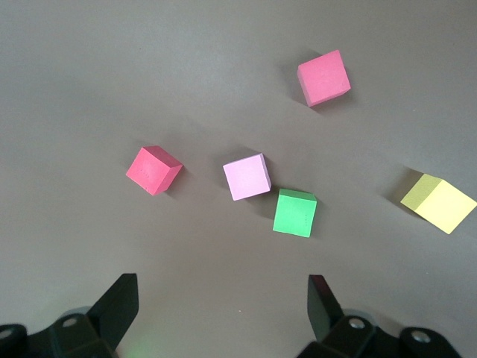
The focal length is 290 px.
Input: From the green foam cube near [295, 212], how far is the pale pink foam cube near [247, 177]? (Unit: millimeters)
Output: 95 millimeters
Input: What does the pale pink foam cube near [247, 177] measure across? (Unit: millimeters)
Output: 65 millimeters
